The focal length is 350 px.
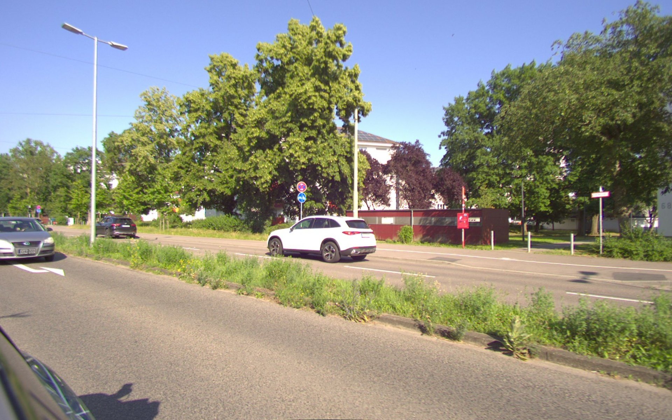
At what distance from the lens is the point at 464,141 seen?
5252cm

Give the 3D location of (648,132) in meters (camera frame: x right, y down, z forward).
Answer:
(14.35, -3.33, 15.77)

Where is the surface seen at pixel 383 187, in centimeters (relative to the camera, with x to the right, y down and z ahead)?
(562, -222, 3696)

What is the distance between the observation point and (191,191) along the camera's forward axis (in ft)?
115

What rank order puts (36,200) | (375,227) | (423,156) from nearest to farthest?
(375,227) < (423,156) < (36,200)

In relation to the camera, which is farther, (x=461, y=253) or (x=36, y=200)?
(x=36, y=200)

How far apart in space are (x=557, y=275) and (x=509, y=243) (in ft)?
44.0

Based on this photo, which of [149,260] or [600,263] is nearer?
[149,260]

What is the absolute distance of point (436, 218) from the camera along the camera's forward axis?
23.0 m

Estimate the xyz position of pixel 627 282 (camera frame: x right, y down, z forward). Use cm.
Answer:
(768, 186, 904)

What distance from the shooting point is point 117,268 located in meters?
9.84

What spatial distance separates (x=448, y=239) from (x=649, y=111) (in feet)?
37.0

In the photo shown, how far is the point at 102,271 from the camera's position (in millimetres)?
9491

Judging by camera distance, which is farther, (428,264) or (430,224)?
(430,224)

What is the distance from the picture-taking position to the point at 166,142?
4268 cm

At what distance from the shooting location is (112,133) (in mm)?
44826

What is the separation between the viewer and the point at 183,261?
877cm

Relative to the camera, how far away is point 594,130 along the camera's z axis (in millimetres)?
14180

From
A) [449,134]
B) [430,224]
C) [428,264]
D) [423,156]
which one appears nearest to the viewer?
[428,264]

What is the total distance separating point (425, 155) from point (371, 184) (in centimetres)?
674

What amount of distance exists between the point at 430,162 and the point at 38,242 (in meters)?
37.2

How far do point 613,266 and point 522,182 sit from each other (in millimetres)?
36288

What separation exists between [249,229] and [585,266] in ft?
79.1
